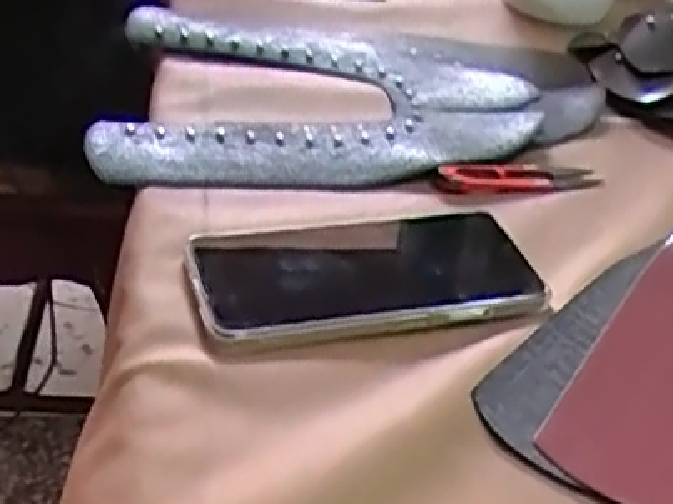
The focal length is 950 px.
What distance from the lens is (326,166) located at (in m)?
0.55

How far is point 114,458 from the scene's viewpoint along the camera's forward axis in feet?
1.20

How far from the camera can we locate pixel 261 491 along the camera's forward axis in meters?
0.35

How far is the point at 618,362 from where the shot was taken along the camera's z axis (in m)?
0.43

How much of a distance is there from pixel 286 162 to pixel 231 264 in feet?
0.39

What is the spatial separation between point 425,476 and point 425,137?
0.875 ft

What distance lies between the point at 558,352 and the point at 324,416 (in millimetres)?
118

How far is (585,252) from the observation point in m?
0.51

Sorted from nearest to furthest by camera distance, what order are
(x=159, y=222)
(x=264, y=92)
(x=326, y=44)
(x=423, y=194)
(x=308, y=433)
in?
(x=308, y=433), (x=159, y=222), (x=423, y=194), (x=264, y=92), (x=326, y=44)

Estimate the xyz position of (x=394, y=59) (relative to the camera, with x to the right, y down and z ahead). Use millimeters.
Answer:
(42, -139, 683)

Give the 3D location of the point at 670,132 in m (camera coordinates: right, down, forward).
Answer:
(0.229, -0.082, 0.648)

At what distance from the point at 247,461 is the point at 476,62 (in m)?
0.41

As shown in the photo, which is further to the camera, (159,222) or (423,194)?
(423,194)

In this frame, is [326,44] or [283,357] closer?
[283,357]

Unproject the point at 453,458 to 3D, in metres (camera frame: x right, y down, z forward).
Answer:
(0.046, 0.082, 0.376)

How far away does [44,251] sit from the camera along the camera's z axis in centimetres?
93.1

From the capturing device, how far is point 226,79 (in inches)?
23.89

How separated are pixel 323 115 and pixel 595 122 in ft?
0.62

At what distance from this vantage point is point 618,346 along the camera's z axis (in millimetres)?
443

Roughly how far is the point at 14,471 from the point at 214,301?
2.794 feet

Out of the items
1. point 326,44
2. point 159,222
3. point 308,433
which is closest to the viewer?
point 308,433

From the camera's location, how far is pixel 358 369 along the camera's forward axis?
408mm

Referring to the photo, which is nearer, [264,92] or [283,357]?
[283,357]
